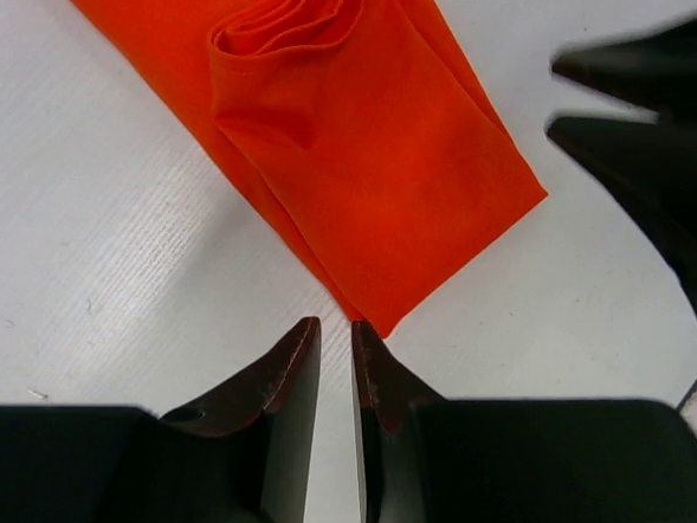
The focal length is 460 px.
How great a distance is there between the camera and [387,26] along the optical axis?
291 mm

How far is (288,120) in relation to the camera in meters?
0.270

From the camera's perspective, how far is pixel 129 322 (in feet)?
0.922

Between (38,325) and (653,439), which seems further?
(38,325)

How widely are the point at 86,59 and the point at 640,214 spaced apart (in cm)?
28.5

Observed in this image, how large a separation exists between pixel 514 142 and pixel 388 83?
0.104 metres

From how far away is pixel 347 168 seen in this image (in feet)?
0.962

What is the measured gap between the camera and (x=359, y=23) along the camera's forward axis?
28.0 cm

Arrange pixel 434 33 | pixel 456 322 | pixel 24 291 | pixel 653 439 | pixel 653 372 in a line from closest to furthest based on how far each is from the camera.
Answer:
pixel 653 439, pixel 24 291, pixel 434 33, pixel 456 322, pixel 653 372

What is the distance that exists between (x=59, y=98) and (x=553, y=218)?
0.335 metres

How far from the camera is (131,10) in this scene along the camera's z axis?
25.4cm

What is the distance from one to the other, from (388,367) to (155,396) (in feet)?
0.779

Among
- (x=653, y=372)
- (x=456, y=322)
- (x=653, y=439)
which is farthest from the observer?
(x=653, y=372)

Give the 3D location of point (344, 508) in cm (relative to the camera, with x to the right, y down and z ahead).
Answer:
(-0.3, 17.9, 32.9)

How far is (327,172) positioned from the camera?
11.36 inches

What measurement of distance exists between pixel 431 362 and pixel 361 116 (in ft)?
0.585

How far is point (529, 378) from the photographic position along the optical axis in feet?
1.178

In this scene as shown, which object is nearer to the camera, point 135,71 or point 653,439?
point 653,439

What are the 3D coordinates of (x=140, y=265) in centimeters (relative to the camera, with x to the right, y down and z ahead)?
(-12.6, 0.3, 28.0)

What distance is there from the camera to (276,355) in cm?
10.9

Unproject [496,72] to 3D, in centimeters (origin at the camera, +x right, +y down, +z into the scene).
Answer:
(10.4, -13.3, 32.6)

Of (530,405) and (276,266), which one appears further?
(276,266)

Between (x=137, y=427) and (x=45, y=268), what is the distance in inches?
11.16
